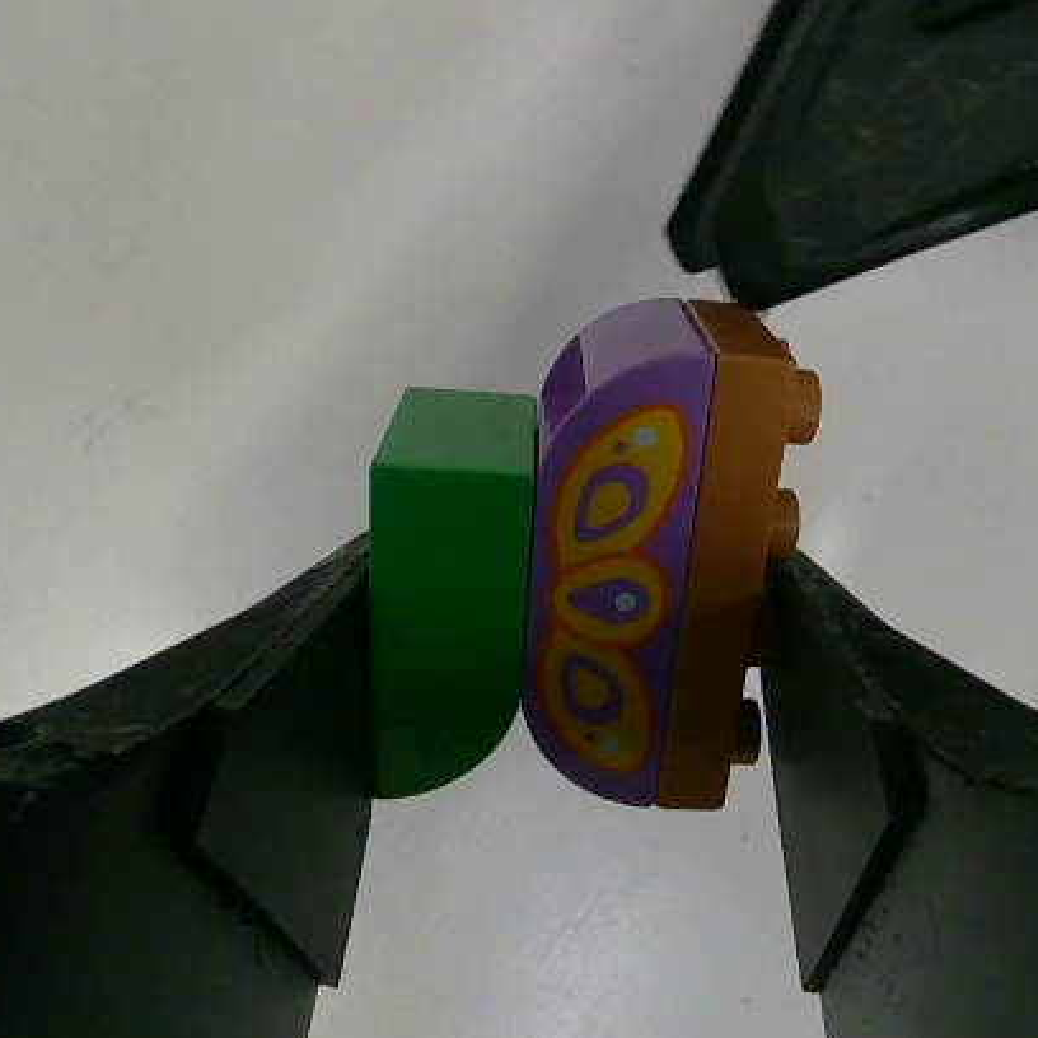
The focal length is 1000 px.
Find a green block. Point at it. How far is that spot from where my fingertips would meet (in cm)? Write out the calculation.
Where the fingertips would meet: pixel (577, 566), depth ≈ 14.9 cm
Green block: pixel (456, 459), depth ≈ 11.7 cm
Ahead = object depth - fingertip depth = 11.7 - 14.9 = -3.2 cm
Right of the fingertips ≈ -1.3 cm
Down from the fingertips ≈ -1.6 cm
Distance = sqrt(ahead^2 + right^2 + down^2) = sqrt((-3.2)^2 + (-1.3)^2 + (-1.6)^2) = 3.8 cm
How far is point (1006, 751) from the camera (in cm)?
7.3
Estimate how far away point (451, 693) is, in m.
0.126
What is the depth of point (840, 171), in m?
0.110
